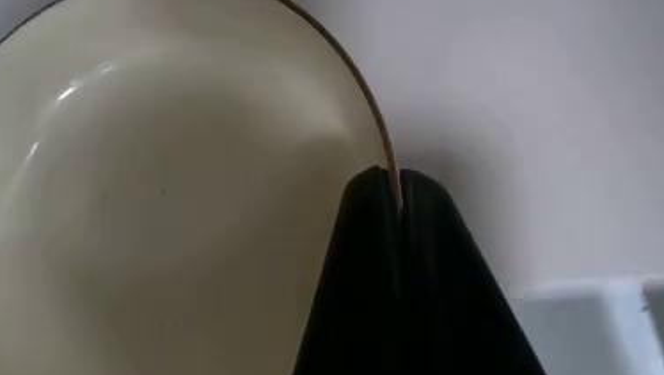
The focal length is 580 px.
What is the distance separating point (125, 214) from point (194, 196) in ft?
0.07

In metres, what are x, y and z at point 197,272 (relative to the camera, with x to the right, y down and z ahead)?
(-0.038, 0.024, 0.165)

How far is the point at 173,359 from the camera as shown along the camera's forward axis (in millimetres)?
163

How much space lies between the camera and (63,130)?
0.592 ft

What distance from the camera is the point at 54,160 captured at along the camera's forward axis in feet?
0.59

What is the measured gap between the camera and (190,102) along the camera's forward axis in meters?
0.17

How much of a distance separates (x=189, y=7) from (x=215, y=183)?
0.05 metres

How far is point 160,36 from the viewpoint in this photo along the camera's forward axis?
0.565ft

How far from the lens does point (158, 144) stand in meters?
0.17

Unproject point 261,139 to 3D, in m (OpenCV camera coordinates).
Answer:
(-0.020, -0.013, 0.166)

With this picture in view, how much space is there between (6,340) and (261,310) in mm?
78

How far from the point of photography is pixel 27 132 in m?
0.18

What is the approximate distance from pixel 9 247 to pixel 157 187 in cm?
5.0

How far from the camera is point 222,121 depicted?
170 millimetres

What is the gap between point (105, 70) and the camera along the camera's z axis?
0.18 metres

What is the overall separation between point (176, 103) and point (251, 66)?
26 mm

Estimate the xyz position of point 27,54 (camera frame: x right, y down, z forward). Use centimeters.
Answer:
(-9.0, -3.9, 17.5)
